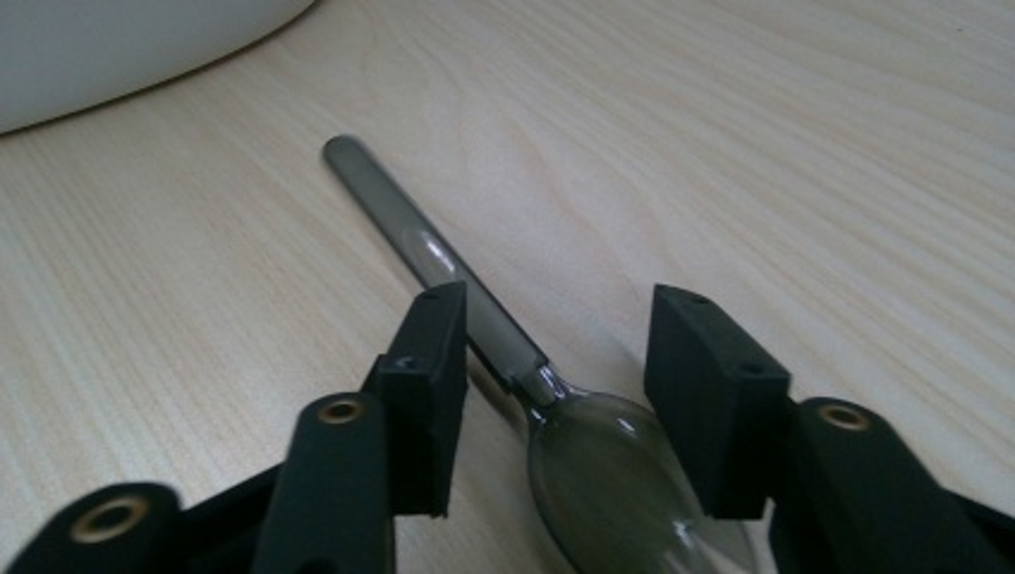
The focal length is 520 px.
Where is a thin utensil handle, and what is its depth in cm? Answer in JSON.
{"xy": [508, 352], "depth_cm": 10.9}
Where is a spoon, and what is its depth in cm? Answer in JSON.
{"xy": [625, 520], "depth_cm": 7.7}
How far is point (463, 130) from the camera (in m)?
0.144
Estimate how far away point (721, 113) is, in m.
0.147
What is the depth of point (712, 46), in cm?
16.0
